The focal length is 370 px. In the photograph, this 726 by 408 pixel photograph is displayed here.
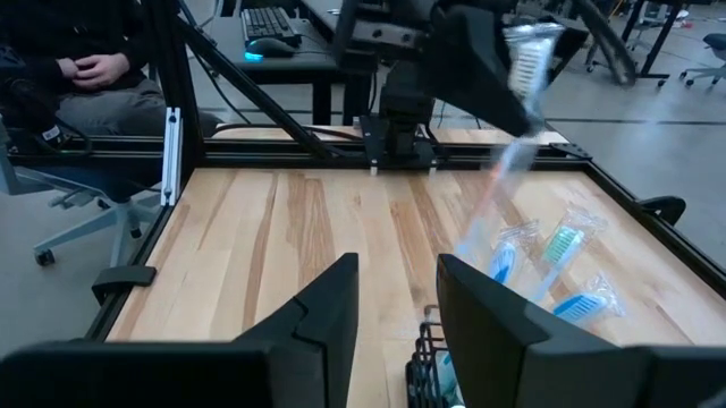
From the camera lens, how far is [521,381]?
58 mm

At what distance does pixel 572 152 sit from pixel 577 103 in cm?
354.2

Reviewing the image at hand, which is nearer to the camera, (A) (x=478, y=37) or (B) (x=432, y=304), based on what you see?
(A) (x=478, y=37)

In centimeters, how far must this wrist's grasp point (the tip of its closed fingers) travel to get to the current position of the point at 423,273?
37.0

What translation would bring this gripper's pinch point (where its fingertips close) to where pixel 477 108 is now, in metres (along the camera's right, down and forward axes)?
(0.059, -0.079, 0.118)

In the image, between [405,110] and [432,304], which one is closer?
[432,304]

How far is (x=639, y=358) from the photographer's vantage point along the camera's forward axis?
0.118ft

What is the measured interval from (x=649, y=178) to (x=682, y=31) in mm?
4276

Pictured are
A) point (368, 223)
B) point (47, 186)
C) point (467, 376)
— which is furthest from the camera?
point (47, 186)

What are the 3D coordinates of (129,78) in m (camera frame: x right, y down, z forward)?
(-0.763, -0.414, 1.192)

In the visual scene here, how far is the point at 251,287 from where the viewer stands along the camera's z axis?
430mm

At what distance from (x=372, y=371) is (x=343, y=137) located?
0.489m

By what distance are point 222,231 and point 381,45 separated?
14.50 inches

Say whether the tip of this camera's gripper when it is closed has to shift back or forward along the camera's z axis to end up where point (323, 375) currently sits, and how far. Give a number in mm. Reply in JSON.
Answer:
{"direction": "back", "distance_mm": 50}

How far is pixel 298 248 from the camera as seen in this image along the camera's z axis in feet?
1.598

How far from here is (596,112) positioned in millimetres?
3509

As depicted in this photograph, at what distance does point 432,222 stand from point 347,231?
13.0 centimetres

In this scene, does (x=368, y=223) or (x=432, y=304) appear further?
(x=368, y=223)

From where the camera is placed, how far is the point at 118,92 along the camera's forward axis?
106.5cm

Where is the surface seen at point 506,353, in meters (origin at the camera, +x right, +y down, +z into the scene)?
(0.024, 0.025, 0.063)

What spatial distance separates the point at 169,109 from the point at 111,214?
1.274 meters

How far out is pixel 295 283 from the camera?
44.0 centimetres

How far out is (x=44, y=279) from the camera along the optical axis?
1431mm

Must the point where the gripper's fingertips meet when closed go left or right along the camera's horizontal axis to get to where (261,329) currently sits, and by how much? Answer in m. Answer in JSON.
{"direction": "left", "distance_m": 0.028}

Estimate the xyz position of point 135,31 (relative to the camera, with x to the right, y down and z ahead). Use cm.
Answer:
(-78.1, -59.7, 125.0)

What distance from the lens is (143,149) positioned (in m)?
0.632

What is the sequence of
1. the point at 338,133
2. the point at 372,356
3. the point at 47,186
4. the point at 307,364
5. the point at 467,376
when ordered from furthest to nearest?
the point at 47,186 → the point at 338,133 → the point at 372,356 → the point at 467,376 → the point at 307,364
